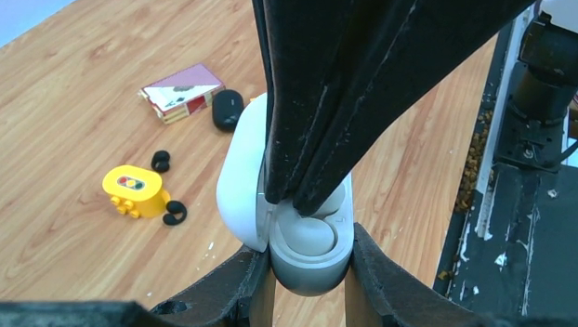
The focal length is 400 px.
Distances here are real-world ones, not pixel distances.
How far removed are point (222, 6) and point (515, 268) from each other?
0.604m

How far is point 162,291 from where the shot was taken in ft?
1.218

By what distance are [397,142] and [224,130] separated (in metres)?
0.209

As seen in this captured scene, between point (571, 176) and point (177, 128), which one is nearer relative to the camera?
point (571, 176)

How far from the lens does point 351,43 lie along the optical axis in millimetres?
64

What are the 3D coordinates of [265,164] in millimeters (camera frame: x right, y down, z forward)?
(-6, 0, 103)

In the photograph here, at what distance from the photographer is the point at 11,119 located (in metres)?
0.543

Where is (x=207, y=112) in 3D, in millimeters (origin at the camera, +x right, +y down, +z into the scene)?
(-104, -65, 529)

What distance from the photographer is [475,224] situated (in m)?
0.397

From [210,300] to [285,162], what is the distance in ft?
0.106

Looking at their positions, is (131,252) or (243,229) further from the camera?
(131,252)

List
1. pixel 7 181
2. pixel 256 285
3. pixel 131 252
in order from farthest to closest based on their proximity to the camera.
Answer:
pixel 7 181 → pixel 131 252 → pixel 256 285

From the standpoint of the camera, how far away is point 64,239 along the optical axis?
1.364ft

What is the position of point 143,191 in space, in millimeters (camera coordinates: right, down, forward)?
(-144, 29, 408)

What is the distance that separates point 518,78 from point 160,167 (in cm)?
48.1

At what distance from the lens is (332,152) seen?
0.083 m

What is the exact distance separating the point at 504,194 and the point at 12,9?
765 millimetres

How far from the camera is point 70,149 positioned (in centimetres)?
50.1

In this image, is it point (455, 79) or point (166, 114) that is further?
point (455, 79)

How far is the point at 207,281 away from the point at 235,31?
61.7 centimetres

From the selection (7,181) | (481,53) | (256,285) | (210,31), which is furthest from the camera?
(210,31)

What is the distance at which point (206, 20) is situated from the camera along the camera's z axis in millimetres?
680

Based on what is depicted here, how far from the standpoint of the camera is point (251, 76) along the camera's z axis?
57.5 cm
